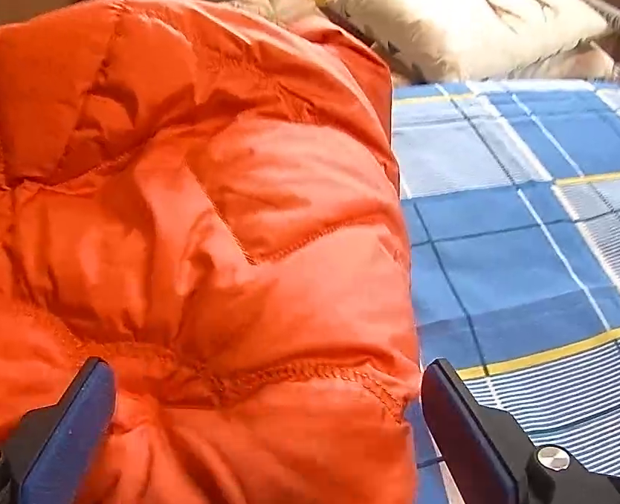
Input: Give the pixel coordinates of the sheet.
Output: (603, 255)
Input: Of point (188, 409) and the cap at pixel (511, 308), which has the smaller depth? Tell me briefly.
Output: I don't see the cap anywhere in the frame.
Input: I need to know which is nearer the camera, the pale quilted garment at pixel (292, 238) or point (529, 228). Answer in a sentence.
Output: I can't find the pale quilted garment in this picture.
Input: distance from camera to the jacket at pixel (150, 270)? Tell me briefly.
Output: About 119 mm from the camera.
Input: Find which of the white pillow at pixel (470, 16) and point (572, 479) lies farther from the camera. Tell me briefly.
Output: The white pillow at pixel (470, 16), I'd say.
